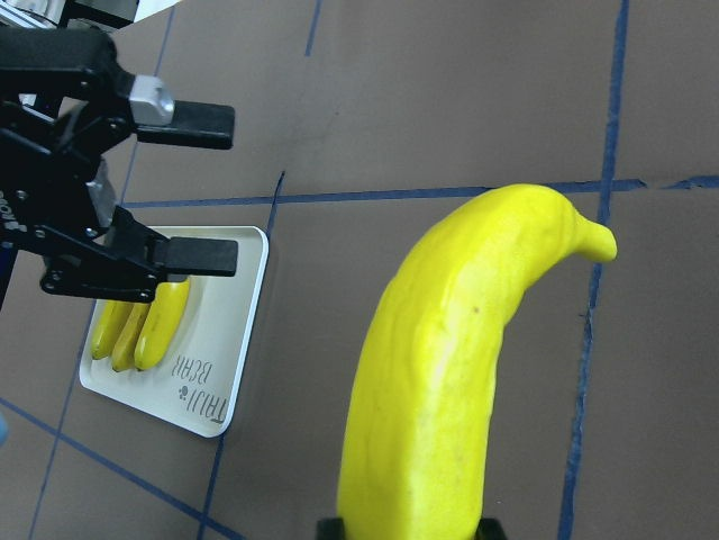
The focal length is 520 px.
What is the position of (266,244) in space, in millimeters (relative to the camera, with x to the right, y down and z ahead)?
(-119, -30, 655)

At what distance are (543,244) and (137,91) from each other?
0.585ft

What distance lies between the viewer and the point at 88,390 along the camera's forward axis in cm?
83.4

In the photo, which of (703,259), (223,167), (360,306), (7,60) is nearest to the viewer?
(7,60)

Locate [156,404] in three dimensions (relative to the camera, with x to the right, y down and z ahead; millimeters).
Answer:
(-282, 188, 717)

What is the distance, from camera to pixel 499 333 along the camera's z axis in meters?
0.143

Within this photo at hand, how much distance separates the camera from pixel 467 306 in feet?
0.448

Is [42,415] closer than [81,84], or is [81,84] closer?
[81,84]

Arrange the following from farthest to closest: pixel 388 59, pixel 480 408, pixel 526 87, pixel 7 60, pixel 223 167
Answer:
1. pixel 223 167
2. pixel 388 59
3. pixel 526 87
4. pixel 7 60
5. pixel 480 408

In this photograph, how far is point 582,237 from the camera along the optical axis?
189 mm

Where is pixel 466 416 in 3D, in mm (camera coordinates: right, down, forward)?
(26, 37, 128)

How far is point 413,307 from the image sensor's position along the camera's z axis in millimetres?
140

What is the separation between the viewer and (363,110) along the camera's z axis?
2.040 feet

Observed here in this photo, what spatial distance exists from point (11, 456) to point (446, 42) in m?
1.002

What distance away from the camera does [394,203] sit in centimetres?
56.0

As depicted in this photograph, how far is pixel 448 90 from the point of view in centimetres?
55.3

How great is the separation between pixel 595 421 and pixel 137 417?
610 millimetres

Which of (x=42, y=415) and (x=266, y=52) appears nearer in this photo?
(x=266, y=52)

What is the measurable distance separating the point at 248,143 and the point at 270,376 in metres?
0.336

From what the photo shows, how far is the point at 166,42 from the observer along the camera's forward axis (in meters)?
0.968

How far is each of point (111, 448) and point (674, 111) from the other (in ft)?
2.639

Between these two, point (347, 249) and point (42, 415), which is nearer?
point (347, 249)

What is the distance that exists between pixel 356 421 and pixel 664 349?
0.329m
